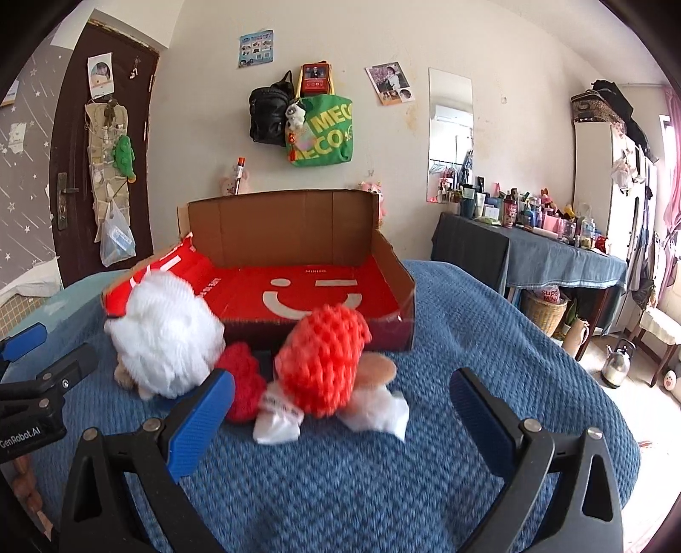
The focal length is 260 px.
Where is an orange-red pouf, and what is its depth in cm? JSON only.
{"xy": [315, 365], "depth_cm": 15.9}
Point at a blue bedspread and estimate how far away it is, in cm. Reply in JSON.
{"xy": [336, 490], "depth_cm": 12.1}
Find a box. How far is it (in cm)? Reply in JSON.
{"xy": [266, 258], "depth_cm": 46.4}
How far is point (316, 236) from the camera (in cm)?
45.1
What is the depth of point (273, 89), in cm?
91.7
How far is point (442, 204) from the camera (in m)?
1.390
